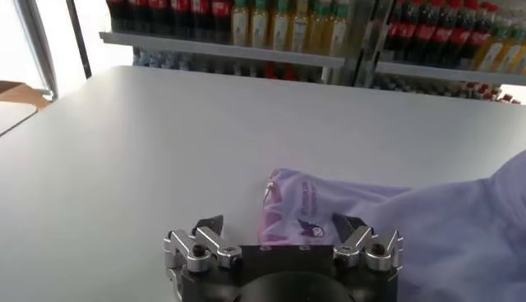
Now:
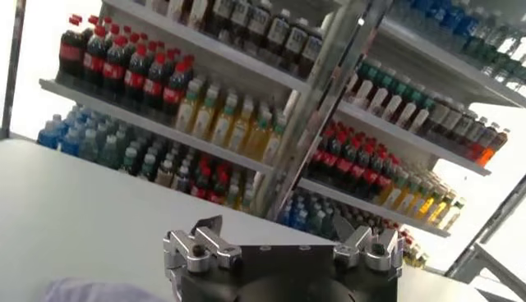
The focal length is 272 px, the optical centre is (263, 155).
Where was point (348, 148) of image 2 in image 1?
[428, 11]
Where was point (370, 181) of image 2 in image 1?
[460, 43]
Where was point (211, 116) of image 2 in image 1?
[267, 19]
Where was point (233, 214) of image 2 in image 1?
[333, 89]
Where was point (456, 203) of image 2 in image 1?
out of view
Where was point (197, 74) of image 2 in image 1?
out of view
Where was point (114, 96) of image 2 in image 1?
[168, 29]
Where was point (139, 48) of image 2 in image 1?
out of view
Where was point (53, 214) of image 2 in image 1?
[178, 109]
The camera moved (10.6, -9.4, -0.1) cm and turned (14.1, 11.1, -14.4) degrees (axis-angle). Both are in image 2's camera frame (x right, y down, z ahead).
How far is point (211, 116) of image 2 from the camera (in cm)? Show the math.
Same point in image 1: (267, 19)
Lens distortion: small
With the camera's turn undone = (267, 19) rotated by (-14.1, -11.1, 14.4) degrees = (239, 92)
Shift in x = 239 - 211 = 28 px
Pixels from centre = 239 - 263 = -24 px
Depth = (focal length * move right - pixels from centre * move ahead) / shift = (272 * 10.6 - (-24) * (-0.1)) / 28 = (2883.2 - 2.4) / 28 = 2880.8 / 28 = 102.9 cm
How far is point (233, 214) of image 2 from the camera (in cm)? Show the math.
Same point in image 1: (333, 89)
Lens distortion: small
With the camera's turn undone = (333, 89) rotated by (-14.1, -11.1, 14.4) degrees = (283, 170)
Shift in x = 283 - 233 = 50 px
Pixels from centre = 283 - 263 = 20 px
Depth = (focal length * move right - pixels from centre * move ahead) / shift = (272 * 10.6 - 20 * (-0.1)) / 50 = (2883.2 - (-2)) / 50 = 2885.2 / 50 = 57.7 cm
